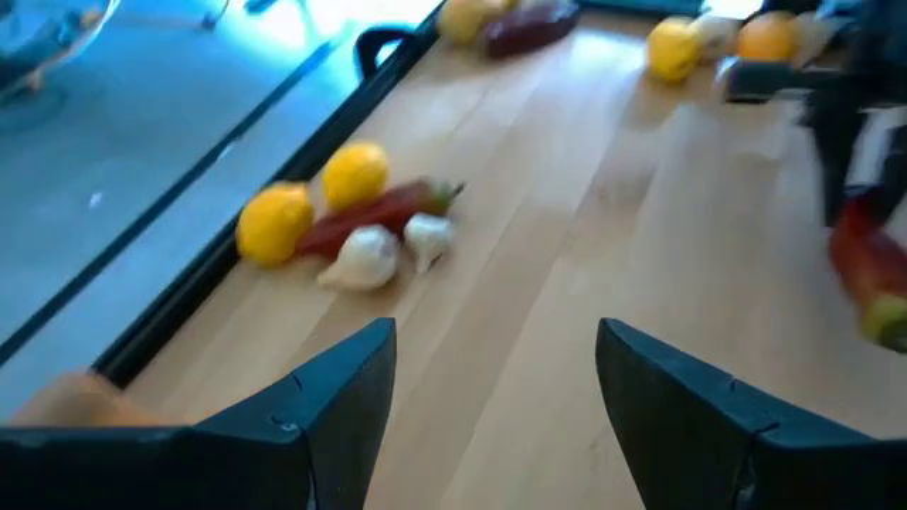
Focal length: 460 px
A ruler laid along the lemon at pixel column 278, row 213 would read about 0.071 m.
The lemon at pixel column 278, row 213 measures 0.047 m across.
